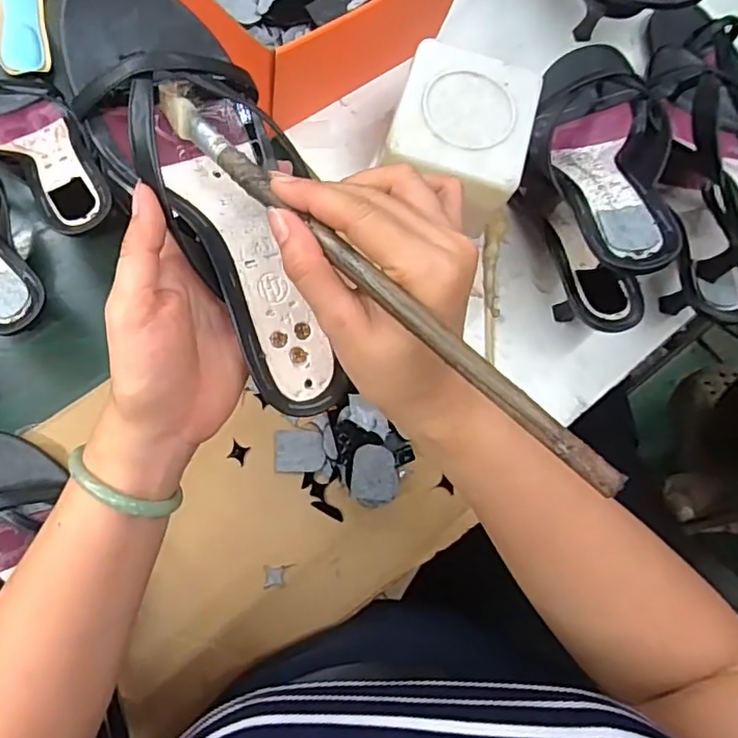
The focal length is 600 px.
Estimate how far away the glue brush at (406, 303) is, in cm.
26.1
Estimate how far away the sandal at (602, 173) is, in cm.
45.4
